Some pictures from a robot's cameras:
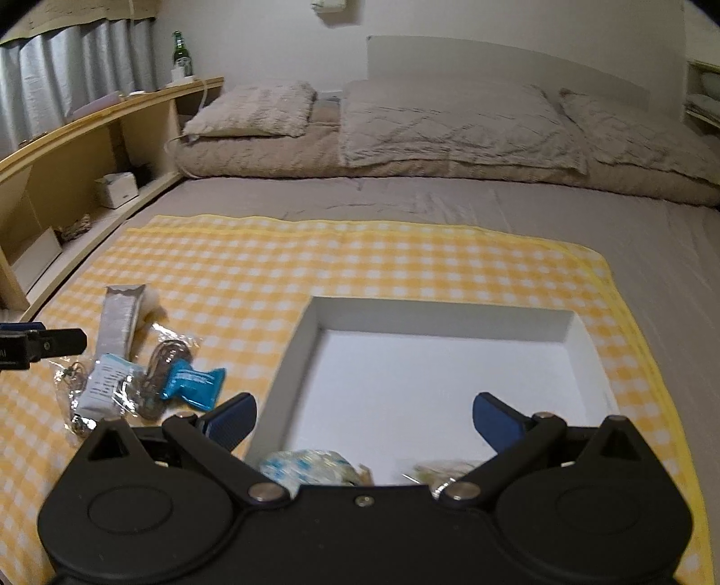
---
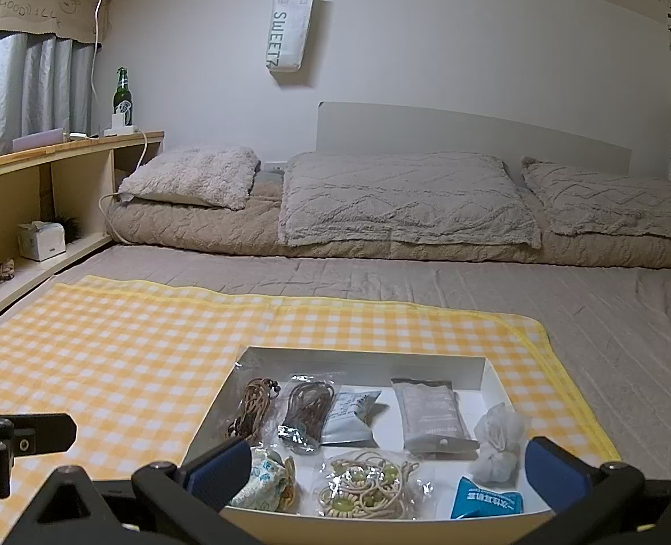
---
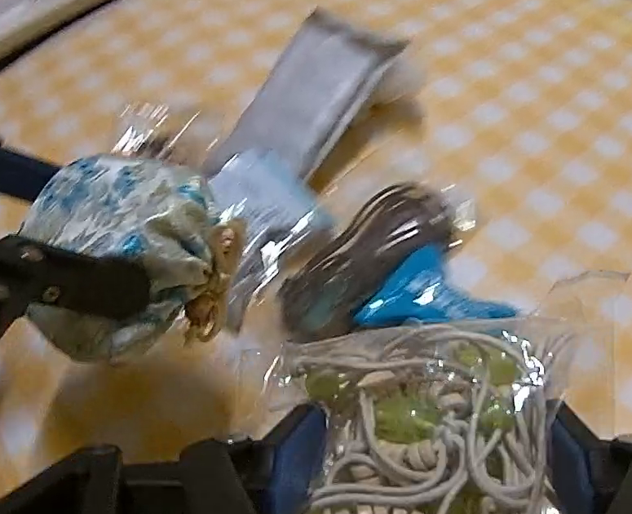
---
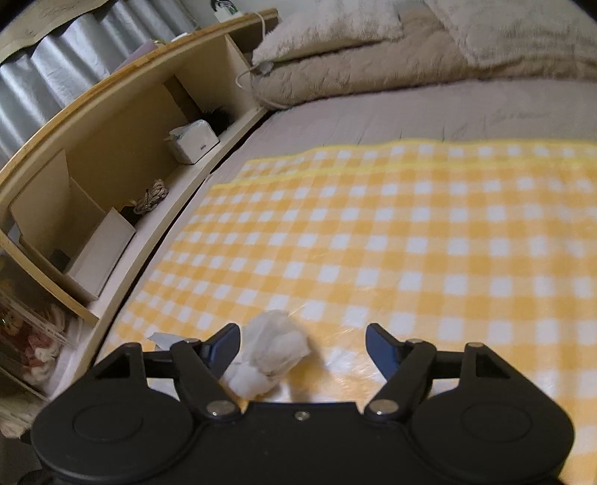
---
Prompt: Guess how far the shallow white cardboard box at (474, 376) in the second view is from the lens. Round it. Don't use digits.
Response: Fifty-two centimetres

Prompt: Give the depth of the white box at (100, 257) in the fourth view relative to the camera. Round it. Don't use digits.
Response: Forty-two centimetres

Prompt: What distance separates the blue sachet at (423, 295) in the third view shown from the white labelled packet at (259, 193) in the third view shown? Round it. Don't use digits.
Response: Ten centimetres

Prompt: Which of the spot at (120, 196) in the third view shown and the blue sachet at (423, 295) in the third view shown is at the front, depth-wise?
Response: The spot at (120, 196) in the third view shown

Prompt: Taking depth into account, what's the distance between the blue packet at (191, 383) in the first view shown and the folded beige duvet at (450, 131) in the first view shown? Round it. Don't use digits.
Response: Eighty-two centimetres

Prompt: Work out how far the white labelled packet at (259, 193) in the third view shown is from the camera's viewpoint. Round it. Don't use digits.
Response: Thirty-three centimetres

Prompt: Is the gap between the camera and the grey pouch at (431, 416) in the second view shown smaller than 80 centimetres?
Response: Yes

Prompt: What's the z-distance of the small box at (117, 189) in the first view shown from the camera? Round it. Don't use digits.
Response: Sixty-eight centimetres

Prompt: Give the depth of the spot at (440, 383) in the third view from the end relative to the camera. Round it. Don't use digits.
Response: Fifty-two centimetres

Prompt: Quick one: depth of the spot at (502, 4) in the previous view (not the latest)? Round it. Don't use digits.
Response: Fifty centimetres

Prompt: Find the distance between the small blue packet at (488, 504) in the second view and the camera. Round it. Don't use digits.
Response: Thirty-one centimetres

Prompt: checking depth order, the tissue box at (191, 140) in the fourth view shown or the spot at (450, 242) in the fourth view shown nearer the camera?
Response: The spot at (450, 242) in the fourth view shown

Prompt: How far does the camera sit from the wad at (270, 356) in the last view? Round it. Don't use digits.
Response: Seventeen centimetres

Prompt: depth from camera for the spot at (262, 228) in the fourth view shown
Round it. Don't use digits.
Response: Thirty-five centimetres

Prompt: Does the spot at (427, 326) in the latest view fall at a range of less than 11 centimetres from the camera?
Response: No

